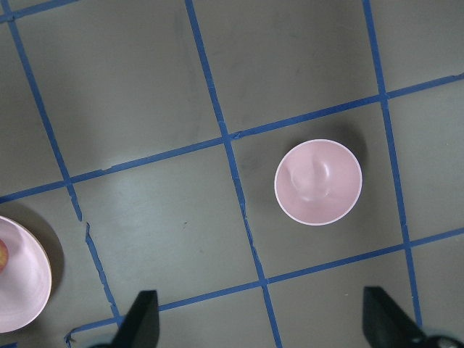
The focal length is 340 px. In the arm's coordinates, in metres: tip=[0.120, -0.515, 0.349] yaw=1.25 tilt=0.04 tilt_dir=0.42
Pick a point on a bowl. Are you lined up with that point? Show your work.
Bowl: pixel (317, 181)
Where the gripper would land: (237, 182)
Error right in the picture ≈ 0.122 m
Error up in the picture ≈ 0.000 m
Picture right, in the arm's axes = (cos(yaw), sin(yaw)) = (cos(1.25), sin(1.25)) = (0.315, 0.949)
Picture up, in the arm's axes = (-sin(yaw), cos(yaw)) = (-0.949, 0.315)
Move = error right × picture right + error up × picture up = 0.122 × (0.315, 0.949) + 0.000 × (-0.949, 0.315) = (0.038, 0.116) m
New position = tip + move = (0.120, -0.515) + (0.038, 0.116) = (0.158, -0.399) m
Distance to move = √(0.038² + 0.116²) = 0.122 m
Lined up (within 0.02 m)? 0.122 ≥ 0.02, so no
